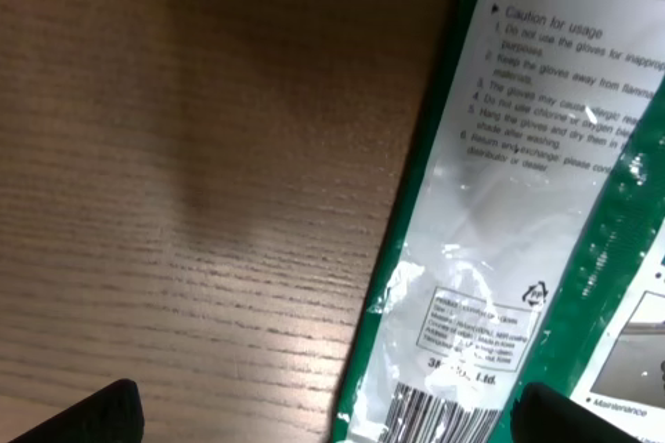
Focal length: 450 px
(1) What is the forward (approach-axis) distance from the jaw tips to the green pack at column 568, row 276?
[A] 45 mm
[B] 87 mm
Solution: A
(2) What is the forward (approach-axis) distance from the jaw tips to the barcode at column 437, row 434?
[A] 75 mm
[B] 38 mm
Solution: B
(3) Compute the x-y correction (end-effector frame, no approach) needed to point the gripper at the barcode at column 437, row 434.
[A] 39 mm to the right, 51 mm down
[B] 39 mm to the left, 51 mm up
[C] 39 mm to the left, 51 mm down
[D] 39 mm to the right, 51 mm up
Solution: A
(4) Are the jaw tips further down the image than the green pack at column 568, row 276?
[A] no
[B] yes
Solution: B
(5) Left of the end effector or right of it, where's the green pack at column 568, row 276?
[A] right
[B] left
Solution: A
